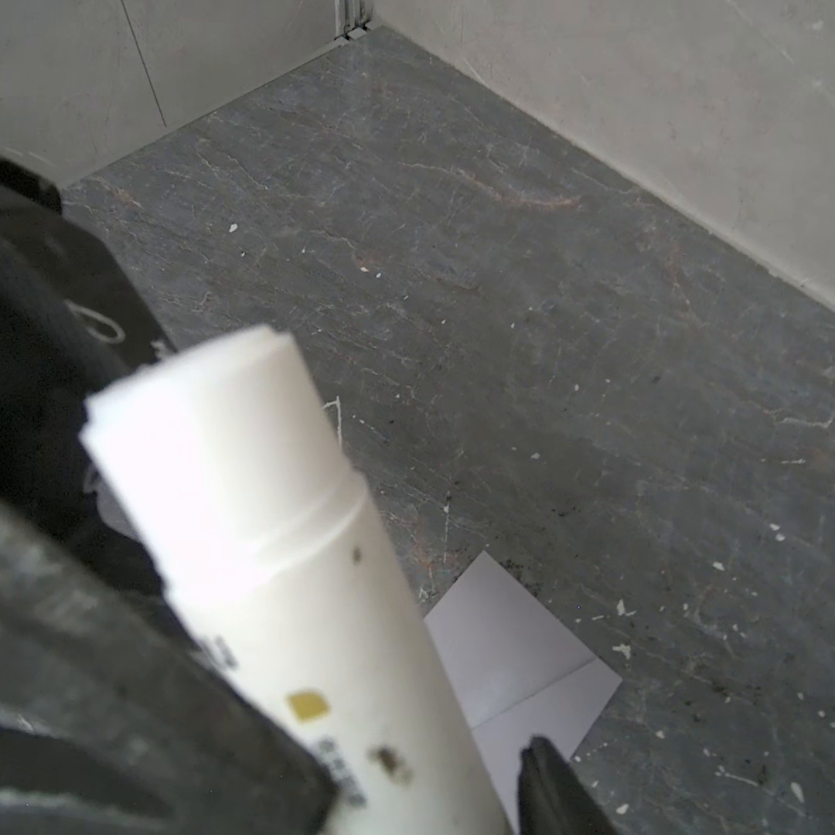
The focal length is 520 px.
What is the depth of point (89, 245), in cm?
8.3
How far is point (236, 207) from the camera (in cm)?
48.7
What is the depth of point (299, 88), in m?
0.570
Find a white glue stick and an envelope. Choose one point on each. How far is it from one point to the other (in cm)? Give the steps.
White glue stick: pixel (209, 436), depth ≈ 4.8 cm
Envelope: pixel (533, 684), depth ≈ 31.2 cm
Offset across the image ≈ 16.1 cm
Depth offset = 31.2 - 4.8 = 26.4 cm
Total distance = sqrt(offset across the image^2 + depth offset^2) = sqrt(16.1^2 + 26.4^2) = 30.9 cm
